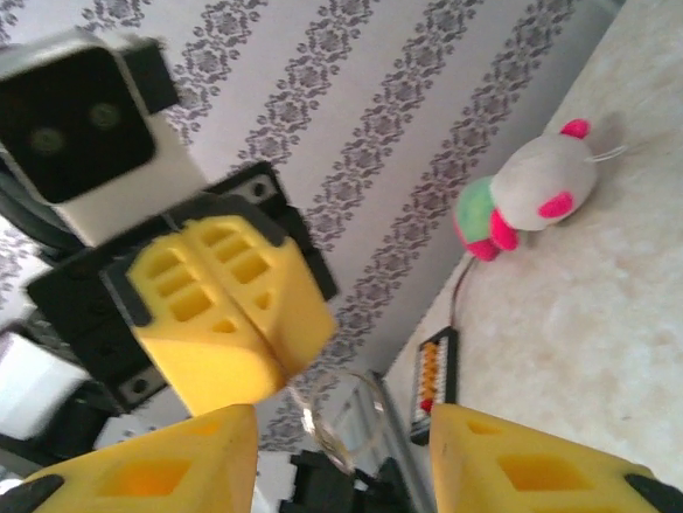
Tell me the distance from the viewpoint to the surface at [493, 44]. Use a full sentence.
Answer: Seen from the camera, the surface at [493, 44] lies at a depth of 704 millimetres.
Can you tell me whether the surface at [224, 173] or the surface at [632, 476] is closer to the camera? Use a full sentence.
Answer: Between the surface at [224, 173] and the surface at [632, 476], the one closer to the camera is the surface at [632, 476].
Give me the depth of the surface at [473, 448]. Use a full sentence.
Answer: The camera depth at the surface at [473, 448] is 72 millimetres.
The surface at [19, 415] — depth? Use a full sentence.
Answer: The surface at [19, 415] is at a depth of 382 millimetres.
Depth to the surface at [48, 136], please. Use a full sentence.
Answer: As far as I can tell, the surface at [48, 136] is 137 millimetres from the camera.
